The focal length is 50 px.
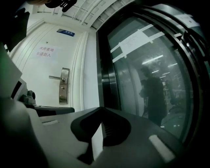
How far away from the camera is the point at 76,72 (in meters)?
0.44

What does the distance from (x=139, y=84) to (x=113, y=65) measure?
36.5 centimetres

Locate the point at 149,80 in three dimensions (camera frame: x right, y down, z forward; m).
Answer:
(0.344, -0.013, 0.300)

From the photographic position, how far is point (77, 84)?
413 millimetres

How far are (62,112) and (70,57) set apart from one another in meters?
0.59

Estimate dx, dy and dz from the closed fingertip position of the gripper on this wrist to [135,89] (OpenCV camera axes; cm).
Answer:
(27.2, 0.3, 27.5)

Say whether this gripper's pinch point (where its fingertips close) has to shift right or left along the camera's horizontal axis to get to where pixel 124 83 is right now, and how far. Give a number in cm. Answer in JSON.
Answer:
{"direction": "right", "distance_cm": 20.7}

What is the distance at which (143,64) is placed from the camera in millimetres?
338

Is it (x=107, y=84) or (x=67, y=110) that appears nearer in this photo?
(x=67, y=110)

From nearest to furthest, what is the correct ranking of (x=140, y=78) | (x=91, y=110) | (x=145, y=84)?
(x=91, y=110) < (x=145, y=84) < (x=140, y=78)

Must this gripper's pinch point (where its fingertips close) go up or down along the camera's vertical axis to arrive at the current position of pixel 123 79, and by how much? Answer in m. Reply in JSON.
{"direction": "up", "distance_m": 0.080}

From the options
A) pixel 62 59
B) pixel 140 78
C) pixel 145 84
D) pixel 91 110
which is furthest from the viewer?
pixel 62 59

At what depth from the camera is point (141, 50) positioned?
0.34 metres

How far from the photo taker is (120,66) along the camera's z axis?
1.681 feet

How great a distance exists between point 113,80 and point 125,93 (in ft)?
0.65

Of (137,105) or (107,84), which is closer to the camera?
(137,105)

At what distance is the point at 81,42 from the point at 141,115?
109.7 cm

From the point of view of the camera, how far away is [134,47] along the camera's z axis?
393 mm

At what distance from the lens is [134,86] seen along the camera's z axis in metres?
0.39

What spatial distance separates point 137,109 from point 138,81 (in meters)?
0.24

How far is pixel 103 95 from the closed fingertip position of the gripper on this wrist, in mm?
394

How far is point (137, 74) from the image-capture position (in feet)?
1.24

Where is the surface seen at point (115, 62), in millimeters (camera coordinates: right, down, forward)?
(139, -241, 574)

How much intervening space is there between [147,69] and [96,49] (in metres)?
0.74

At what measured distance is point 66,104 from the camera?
0.34 metres

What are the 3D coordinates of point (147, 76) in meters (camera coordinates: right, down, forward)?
(0.336, -0.052, 0.316)

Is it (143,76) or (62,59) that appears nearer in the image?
(143,76)
